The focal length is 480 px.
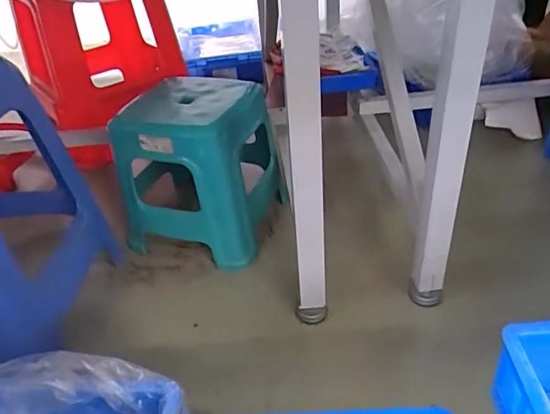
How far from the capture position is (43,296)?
0.714 meters

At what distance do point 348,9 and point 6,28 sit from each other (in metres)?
1.156

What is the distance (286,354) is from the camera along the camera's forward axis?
758 mm

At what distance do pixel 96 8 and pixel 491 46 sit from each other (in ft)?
3.512

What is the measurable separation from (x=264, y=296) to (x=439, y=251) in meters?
0.311

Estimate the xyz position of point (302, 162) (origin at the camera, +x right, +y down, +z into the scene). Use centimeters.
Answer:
(3.6, -5.7, 61.5)

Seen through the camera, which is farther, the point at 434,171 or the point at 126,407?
the point at 434,171

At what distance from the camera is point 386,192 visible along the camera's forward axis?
1034mm

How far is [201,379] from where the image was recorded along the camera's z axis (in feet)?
2.434

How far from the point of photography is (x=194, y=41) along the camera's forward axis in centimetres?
153.1

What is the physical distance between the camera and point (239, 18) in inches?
63.75

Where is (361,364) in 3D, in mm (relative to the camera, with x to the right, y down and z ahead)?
(135, 244, 740)

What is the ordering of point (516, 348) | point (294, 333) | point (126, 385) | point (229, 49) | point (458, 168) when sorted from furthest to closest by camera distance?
1. point (229, 49)
2. point (294, 333)
3. point (458, 168)
4. point (126, 385)
5. point (516, 348)

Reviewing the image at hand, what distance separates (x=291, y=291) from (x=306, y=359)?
0.402ft

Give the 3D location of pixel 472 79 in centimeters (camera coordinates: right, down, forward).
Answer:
(24.0, -15.5, 58.0)

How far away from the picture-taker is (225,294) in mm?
875

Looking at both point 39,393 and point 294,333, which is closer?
point 39,393

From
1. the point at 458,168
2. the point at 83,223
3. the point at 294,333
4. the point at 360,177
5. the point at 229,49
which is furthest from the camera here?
the point at 229,49

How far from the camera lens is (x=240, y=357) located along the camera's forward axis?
76.6 centimetres

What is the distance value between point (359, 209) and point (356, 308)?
0.324 m

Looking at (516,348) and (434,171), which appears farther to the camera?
(434,171)

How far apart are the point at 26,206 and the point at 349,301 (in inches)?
24.77

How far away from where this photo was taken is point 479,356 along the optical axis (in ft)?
2.332
